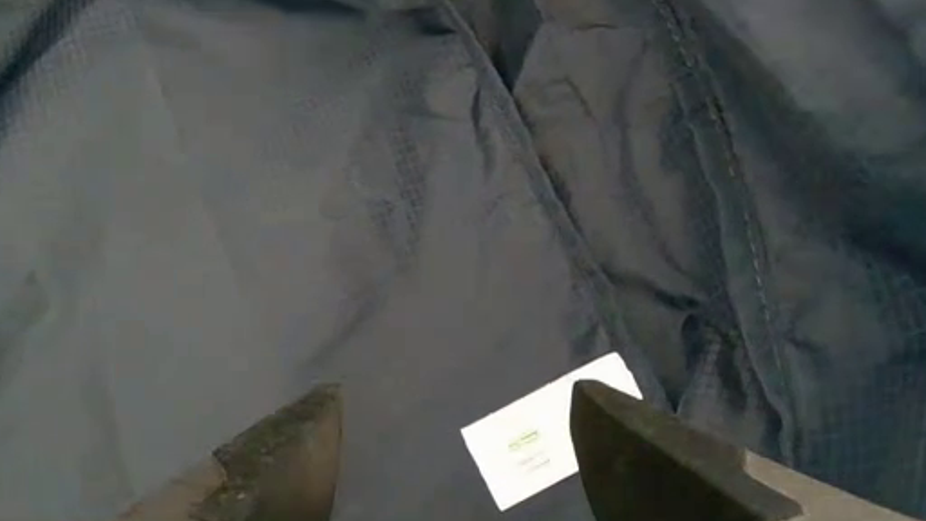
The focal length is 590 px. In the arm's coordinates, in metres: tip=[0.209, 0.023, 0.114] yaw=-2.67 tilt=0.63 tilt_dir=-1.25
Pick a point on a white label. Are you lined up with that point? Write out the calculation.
White label: pixel (550, 454)
Spot straight below the gripper: (405, 443)
Offset right in the image ≈ 0.056 m
Offset up in the image ≈ -0.004 m
Image right, in the arm's axes = (cos(yaw), sin(yaw)) = (cos(-2.67), sin(-2.67)) = (-0.891, -0.454)
Image up, in the arm's axes = (-sin(yaw), cos(yaw)) = (0.454, -0.891)
Move = offset right * image right + offset up * image up = 0.056 * (-0.891, -0.454) + (-0.004) * (0.454, -0.891) = (-0.052, -0.022) m
New position = tip + move = (0.209, 0.023) + (-0.052, -0.022) = (0.157, 0.001) m
Distance to move = sqrt((-0.052)^2 + (-0.022)^2) = 0.056 m
Lined up (within 0.02 m)? 0.056 >= 0.02, so no
